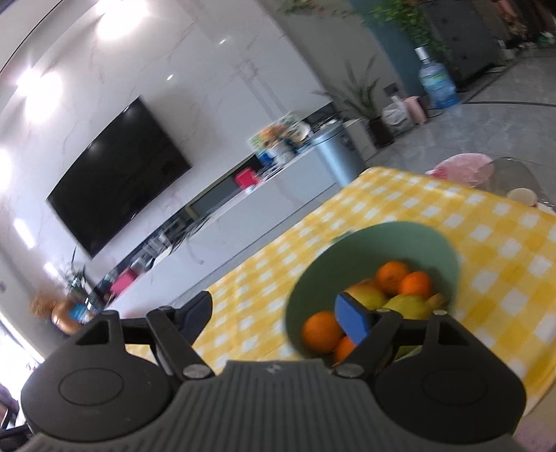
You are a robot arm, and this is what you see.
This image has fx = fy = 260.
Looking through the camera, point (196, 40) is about 151.6 centimeters away.
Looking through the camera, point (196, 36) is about 150.0 centimeters away.
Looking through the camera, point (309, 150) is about 171.9 centimeters away.
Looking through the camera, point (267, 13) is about 152.4 centimeters away.
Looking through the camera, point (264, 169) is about 192.4 centimeters away.
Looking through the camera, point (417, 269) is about 28.5 centimeters away.
